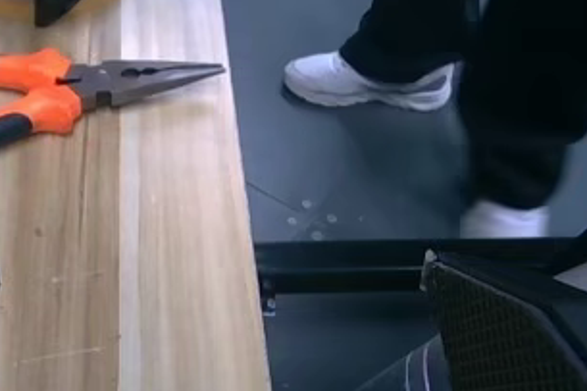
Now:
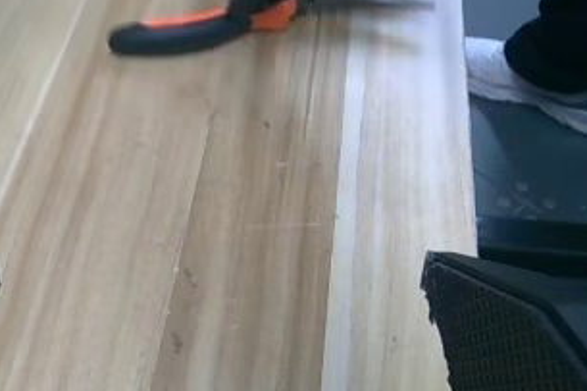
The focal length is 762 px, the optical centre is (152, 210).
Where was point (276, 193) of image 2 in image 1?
[53, 316]
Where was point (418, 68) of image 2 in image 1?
[194, 153]
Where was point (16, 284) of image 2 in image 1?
out of view
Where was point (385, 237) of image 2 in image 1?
[173, 356]
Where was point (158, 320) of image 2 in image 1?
out of view
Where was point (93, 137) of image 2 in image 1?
out of view
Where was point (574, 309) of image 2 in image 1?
on the gripper
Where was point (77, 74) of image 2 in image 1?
out of view
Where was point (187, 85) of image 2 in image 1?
out of view
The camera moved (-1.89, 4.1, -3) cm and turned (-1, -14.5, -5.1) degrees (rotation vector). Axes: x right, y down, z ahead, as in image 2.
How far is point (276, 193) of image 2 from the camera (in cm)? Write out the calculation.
Match in image 1: (53, 316)
Lens distortion: small
Without the rotation = (53, 316) rotated by (1, 14.5, 5.1) degrees = (238, 302)
Parallax in y = 302 − 193 = 109 px
Pixels from centre = 302 − 210 = 92 px
Depth = (focal length × move down − pixels from centre × move ahead) / parallax = (762 × 4.1 − 92 × (-3)) / 109 = (3124.2 − (-276)) / 109 = 3400.2 / 109 = 31.2 cm
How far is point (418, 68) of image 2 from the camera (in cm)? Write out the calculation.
Match in image 1: (194, 153)
Lens distortion: small
Without the rotation = (194, 153) rotated by (1, 14.5, 5.1) degrees = (400, 150)
Parallax in y = 150 − 68 = 82 px
Pixels from centre = 150 − 210 = -60 px
Depth = (focal length × move down − pixels from centre × move ahead) / parallax = (762 × 4.1 − (-60) × (-3)) / 82 = (3124.2 − 180) / 82 = 2944.2 / 82 = 35.9 cm
